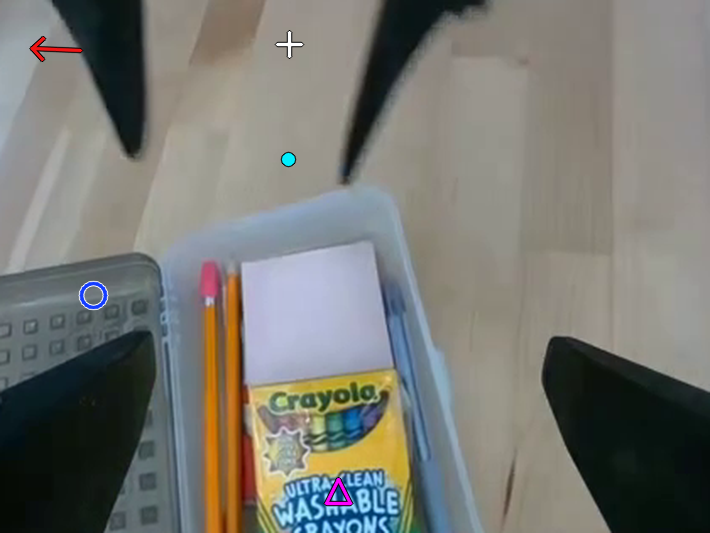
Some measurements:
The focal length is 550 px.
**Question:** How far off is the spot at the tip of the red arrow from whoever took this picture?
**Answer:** 43.2 cm

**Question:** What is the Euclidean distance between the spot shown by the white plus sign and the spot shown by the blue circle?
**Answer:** 22.1 cm

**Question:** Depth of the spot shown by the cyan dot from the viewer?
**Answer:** 35.4 cm

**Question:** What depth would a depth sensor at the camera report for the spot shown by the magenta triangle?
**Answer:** 23.8 cm

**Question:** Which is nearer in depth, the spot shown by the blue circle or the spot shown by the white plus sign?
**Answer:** the spot shown by the blue circle

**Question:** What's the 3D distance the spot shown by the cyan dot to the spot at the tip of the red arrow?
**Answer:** 26.4 cm

